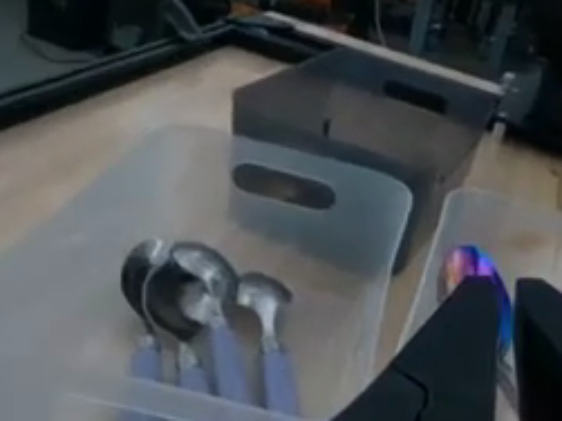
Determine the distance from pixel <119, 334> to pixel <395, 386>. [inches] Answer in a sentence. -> Pixel <119, 334> and pixel <395, 386> are 12 in apart.
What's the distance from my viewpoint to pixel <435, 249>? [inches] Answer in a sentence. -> The depth of pixel <435, 249> is 19 in.
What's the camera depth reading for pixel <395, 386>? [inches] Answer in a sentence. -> In this image, the depth of pixel <395, 386> is roughly 3 in.
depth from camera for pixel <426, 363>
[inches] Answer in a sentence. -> From the look of it, pixel <426, 363> is 3 in from the camera.
